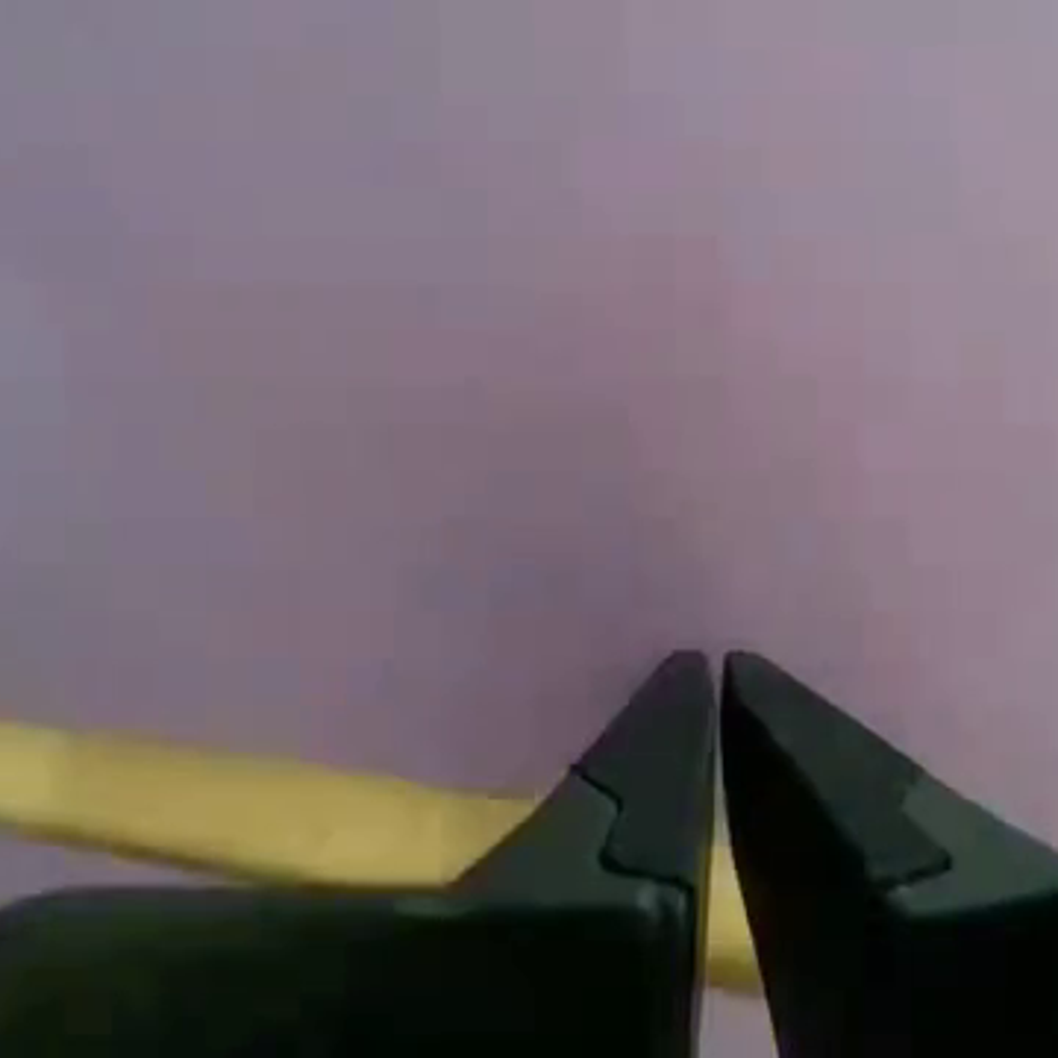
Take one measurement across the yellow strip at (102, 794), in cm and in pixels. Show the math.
True size ≈ 1.3 cm
Edges: (95, 845), (111, 734)
Apparent size = sqrt((111 - 95)^2 + (845 - 734)^2) = 112 px
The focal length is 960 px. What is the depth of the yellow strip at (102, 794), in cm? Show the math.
Depth = focal length * true size / apparent size = 960 * 1.3 / 112 = 11.1 cm
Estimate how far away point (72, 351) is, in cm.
10.2
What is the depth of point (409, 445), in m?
0.109
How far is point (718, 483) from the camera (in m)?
0.115
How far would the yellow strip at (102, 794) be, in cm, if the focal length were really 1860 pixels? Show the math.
Depth = focal length * true size / apparent size = 1860 * 1.3 / 112 = 21.6 cm
